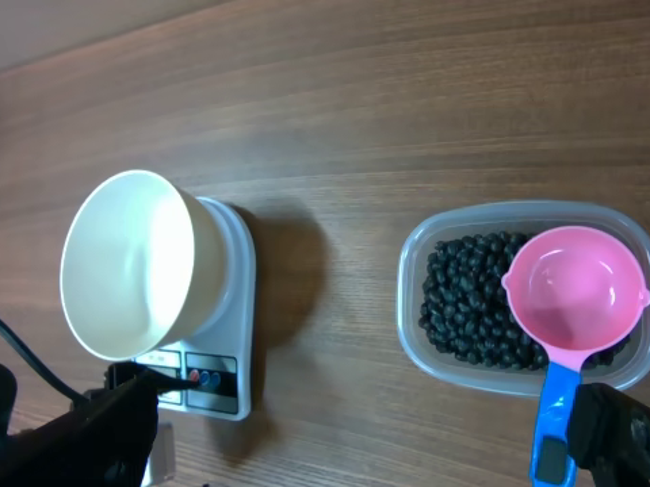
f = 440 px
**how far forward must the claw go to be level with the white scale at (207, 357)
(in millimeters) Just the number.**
272

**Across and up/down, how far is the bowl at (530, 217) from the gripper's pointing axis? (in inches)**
4.0 to the right / 1.3 down

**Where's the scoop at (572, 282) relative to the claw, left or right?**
right

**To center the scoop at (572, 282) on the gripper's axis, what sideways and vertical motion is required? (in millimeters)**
127 to the right / 67 down

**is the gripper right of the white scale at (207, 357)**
Yes

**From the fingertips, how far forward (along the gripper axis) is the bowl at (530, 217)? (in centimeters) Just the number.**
19.7

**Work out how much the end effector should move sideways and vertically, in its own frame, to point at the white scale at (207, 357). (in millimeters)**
162 to the left / 211 down

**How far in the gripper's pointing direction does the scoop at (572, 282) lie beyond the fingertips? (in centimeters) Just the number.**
17.2

